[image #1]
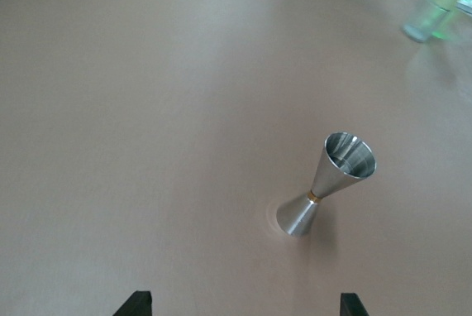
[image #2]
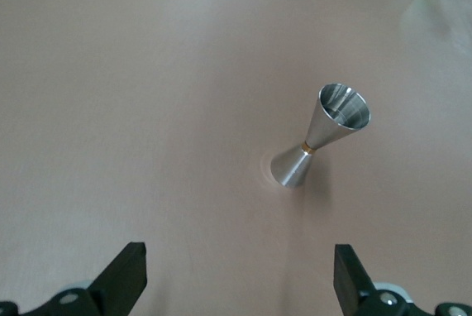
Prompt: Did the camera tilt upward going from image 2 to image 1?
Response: Yes.

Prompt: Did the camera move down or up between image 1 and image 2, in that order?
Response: Down.

